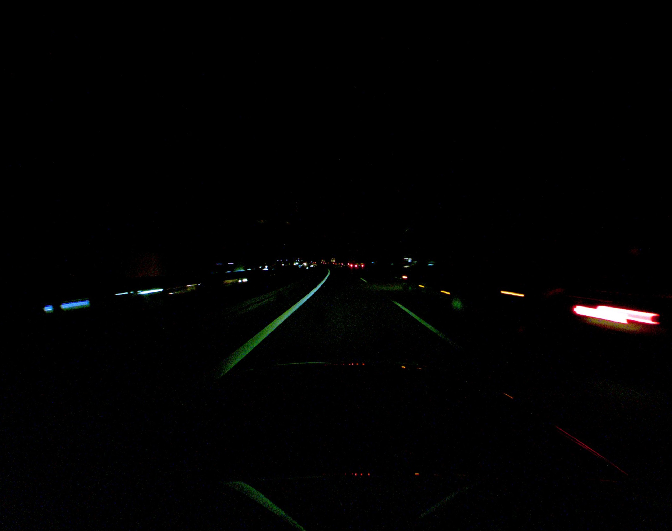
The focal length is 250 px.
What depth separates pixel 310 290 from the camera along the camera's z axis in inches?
596

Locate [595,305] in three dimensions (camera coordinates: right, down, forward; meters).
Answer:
(2.95, 0.48, 2.91)

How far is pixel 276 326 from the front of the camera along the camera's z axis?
6.45m

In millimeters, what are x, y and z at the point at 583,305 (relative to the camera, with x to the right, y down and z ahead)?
(2932, 492, 3037)

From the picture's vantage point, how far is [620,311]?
2.69 m

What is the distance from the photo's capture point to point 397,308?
8625 millimetres

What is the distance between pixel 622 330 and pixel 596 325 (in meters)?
0.34

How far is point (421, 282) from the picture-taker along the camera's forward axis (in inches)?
364

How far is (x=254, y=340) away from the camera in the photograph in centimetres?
519

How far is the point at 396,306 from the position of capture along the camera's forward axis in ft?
29.8

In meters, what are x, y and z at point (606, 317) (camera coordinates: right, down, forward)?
(3.06, 0.61, 2.90)

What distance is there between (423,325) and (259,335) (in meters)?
3.89

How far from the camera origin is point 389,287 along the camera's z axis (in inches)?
651

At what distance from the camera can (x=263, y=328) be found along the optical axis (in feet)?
20.3
